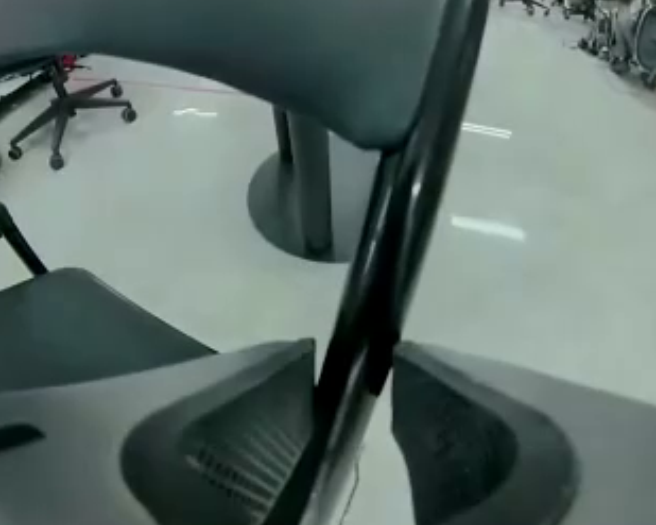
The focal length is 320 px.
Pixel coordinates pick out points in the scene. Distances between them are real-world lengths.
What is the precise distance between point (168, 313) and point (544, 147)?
152.4 centimetres

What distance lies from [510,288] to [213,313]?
0.78m

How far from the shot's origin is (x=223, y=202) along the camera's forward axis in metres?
1.01

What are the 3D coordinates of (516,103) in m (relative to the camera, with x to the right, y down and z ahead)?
(1.004, -0.805, 1.363)

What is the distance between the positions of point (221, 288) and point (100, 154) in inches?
36.60

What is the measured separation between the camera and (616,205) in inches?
37.11

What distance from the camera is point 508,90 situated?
1444 millimetres

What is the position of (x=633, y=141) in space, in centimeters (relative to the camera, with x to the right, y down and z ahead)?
(162.8, -55.1, 117.4)

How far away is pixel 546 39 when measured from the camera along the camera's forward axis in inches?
81.21

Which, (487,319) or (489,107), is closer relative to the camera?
(487,319)

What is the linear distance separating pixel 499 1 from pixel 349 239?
4413 mm

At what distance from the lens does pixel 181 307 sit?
2.671 ft

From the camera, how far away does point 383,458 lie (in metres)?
0.62

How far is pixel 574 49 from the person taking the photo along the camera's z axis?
1.95 m

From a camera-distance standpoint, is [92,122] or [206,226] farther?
[92,122]

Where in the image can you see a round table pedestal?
[300, 202]

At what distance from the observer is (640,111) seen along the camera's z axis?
1355mm

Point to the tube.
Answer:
[385, 258]
